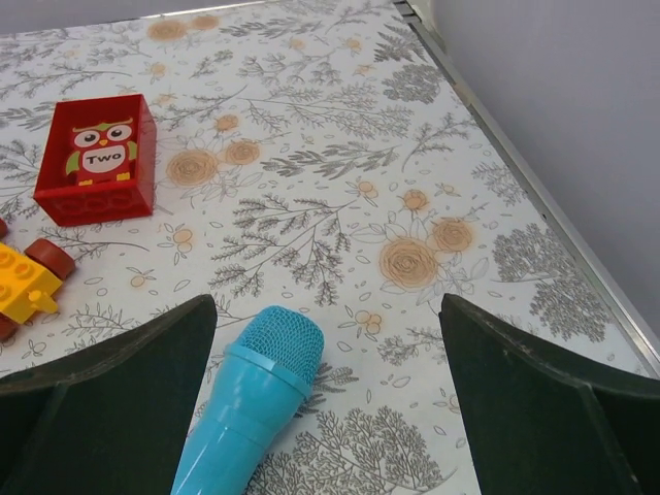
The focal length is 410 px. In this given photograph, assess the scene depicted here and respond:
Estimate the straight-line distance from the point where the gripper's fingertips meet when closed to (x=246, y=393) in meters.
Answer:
0.070

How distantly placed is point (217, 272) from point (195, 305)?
14.1 centimetres

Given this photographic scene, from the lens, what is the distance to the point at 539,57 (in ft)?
1.109

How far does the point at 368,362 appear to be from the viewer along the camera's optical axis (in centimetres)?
23.9

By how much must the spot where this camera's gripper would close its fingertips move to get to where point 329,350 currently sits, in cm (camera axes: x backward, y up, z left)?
(-9.3, -3.9, -0.1)

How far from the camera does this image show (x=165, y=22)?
1.402ft

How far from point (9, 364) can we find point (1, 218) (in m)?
0.116

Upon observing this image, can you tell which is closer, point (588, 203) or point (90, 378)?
point (90, 378)

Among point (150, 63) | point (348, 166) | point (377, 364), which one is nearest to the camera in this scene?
point (377, 364)

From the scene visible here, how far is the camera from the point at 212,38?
0.413 metres

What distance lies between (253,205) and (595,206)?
262 millimetres

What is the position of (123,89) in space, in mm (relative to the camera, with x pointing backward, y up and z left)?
(-366, 149, 190)

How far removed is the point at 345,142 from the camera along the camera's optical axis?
1.106ft

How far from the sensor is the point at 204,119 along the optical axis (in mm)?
348

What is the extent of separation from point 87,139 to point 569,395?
13.31 inches

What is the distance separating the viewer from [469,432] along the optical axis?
121 millimetres

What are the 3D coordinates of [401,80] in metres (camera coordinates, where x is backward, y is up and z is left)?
(-0.384, 0.163, -0.068)

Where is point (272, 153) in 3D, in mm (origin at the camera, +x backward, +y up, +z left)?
(-328, 80, 47)

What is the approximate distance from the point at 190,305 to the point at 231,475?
9.4 cm

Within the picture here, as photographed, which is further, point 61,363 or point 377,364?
point 377,364

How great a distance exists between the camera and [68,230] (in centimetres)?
28.2

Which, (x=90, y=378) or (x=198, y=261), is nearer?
(x=90, y=378)

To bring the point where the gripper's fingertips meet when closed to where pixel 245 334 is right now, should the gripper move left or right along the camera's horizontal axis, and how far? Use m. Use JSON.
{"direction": "left", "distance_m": 0.041}

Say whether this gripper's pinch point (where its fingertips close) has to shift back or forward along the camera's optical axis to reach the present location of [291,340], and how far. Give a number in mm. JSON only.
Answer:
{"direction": "forward", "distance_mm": 49}

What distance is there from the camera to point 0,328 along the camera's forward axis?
227 millimetres

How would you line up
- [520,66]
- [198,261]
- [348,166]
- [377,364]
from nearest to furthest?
[377,364] → [198,261] → [348,166] → [520,66]

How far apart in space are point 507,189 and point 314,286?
17.3 centimetres
